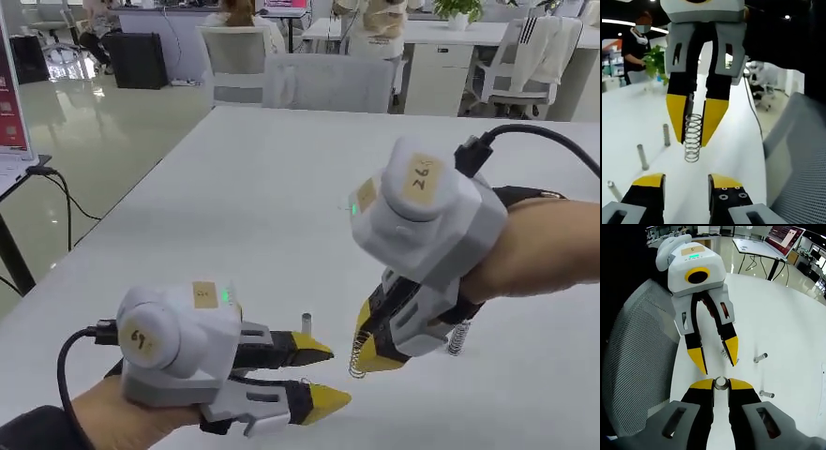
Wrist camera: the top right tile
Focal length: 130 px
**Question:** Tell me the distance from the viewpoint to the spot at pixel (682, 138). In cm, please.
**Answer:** ~12.4 centimeters.

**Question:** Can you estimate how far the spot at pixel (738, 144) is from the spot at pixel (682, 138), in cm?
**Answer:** ~23.5 centimeters.

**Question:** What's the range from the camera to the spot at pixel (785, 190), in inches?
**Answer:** ~7.2 inches.

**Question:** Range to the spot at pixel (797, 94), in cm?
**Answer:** ~27.9 centimeters.

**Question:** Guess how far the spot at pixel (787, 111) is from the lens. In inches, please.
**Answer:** ~11.8 inches.

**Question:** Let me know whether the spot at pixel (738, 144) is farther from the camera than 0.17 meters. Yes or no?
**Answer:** Yes.

